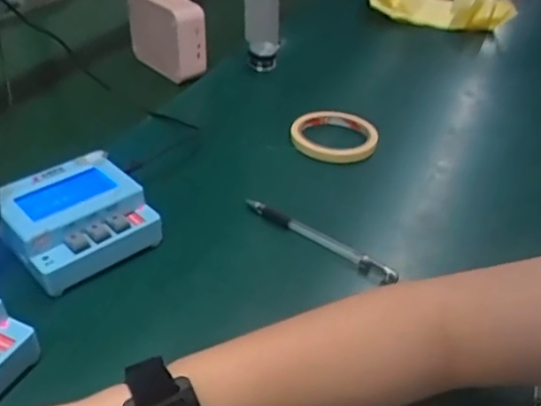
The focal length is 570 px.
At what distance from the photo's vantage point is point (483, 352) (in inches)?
12.47

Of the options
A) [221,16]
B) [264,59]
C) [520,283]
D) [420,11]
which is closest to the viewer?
[520,283]

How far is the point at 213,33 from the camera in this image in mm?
1105

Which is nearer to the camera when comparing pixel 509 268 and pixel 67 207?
pixel 509 268

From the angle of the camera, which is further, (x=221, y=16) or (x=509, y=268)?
(x=221, y=16)

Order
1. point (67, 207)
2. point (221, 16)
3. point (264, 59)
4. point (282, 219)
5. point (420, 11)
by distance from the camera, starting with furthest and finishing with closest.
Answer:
point (221, 16) > point (420, 11) > point (264, 59) > point (282, 219) > point (67, 207)

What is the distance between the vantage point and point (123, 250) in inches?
17.96

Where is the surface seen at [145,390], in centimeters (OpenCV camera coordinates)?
(-6.2, 9.3, 28.4)

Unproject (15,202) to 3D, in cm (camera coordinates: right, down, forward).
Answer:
(-20.1, 0.0, 45.4)

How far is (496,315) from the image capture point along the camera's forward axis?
317 millimetres

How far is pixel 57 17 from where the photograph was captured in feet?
4.167

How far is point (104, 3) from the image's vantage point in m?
1.249

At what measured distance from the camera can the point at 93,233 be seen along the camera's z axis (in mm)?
447

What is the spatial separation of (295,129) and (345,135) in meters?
0.068

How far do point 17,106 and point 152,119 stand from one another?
0.669 ft

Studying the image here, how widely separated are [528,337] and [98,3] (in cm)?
119.0

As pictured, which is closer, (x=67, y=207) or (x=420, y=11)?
(x=67, y=207)

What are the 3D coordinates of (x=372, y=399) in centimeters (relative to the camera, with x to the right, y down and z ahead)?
(6.0, 11.6, 33.1)

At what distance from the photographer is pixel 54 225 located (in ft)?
1.429

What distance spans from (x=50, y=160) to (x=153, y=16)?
0.239 meters

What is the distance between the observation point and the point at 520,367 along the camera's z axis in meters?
0.312

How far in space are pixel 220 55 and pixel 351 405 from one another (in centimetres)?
92.9

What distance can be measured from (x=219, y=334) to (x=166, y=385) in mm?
344
